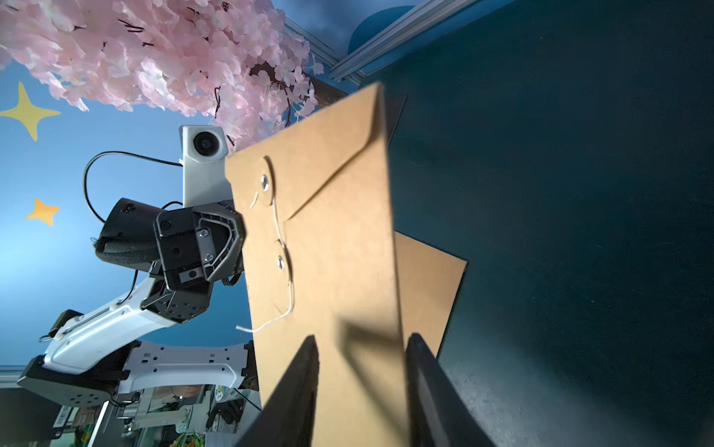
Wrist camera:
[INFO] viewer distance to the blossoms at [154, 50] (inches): 13.8
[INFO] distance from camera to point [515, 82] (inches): 13.8
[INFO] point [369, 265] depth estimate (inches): 3.4
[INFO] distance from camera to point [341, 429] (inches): 4.3
